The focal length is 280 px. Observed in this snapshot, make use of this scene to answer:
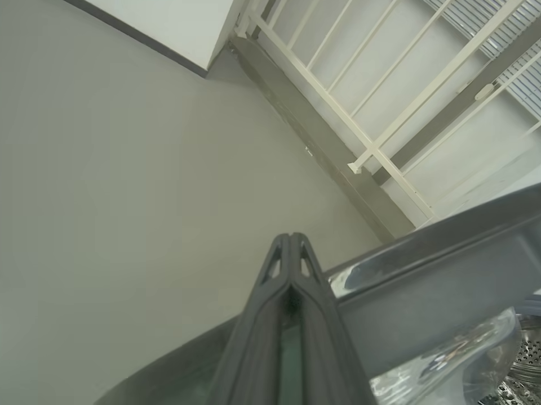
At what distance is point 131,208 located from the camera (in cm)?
66.7

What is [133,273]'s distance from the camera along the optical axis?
0.598 metres

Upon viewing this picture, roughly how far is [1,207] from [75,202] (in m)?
0.121

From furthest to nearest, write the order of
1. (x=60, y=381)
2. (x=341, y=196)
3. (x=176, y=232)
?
(x=341, y=196)
(x=176, y=232)
(x=60, y=381)

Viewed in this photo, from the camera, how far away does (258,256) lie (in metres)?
0.785

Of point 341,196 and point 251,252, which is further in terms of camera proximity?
point 341,196

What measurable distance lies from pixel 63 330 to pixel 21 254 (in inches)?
6.38

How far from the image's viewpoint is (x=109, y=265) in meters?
0.583

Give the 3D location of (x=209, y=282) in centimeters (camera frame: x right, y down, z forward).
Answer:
(-14.8, 19.7, 67.6)

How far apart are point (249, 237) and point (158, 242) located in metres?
0.251

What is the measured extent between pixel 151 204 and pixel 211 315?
0.306 m

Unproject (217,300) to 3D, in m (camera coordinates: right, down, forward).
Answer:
(-0.128, 0.238, 0.662)

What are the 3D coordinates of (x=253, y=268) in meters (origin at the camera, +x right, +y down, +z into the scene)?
(-0.047, 0.184, 0.758)

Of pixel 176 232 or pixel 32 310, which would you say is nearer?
pixel 32 310

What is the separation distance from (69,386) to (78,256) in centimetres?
23.4

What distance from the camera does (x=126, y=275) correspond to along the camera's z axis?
1.930 ft

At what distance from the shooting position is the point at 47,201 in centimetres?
58.5

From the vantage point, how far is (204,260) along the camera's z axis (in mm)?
697

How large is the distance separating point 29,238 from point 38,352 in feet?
0.691

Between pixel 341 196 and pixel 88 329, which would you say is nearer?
pixel 88 329

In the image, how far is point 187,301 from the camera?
0.625m

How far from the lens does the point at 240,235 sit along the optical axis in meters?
0.792

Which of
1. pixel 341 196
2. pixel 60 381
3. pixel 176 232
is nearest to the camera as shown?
pixel 60 381
